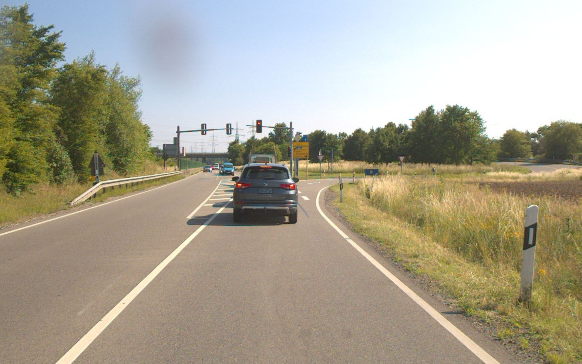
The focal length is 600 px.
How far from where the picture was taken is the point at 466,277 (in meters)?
8.35

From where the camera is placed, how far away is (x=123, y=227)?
14.8 metres

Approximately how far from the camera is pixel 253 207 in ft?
51.8

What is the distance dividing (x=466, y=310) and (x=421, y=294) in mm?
920

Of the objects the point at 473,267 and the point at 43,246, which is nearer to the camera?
the point at 473,267

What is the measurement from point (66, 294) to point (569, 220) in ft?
28.7

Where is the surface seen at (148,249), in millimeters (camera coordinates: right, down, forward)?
(-2605, 1176, 10938)

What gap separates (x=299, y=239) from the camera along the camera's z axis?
1285 centimetres

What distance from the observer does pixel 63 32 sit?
24888mm

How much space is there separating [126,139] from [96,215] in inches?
1128

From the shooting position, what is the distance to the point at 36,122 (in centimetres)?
2502

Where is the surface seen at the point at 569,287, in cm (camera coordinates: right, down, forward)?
(390, 141, 853)

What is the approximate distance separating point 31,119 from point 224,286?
66.2 ft

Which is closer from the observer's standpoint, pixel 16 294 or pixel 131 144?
pixel 16 294

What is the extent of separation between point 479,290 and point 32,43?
892 inches

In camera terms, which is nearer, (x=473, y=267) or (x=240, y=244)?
(x=473, y=267)

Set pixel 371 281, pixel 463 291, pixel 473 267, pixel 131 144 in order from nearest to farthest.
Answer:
pixel 463 291 → pixel 371 281 → pixel 473 267 → pixel 131 144

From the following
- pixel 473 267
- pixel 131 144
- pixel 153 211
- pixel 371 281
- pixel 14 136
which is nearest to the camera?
pixel 371 281

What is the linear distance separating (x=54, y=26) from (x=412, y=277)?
2168 centimetres

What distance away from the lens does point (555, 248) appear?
10343 mm

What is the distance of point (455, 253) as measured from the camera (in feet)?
38.1

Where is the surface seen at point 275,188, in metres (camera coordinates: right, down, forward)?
(-0.41, 0.17, 15.98)

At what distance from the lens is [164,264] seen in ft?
30.1
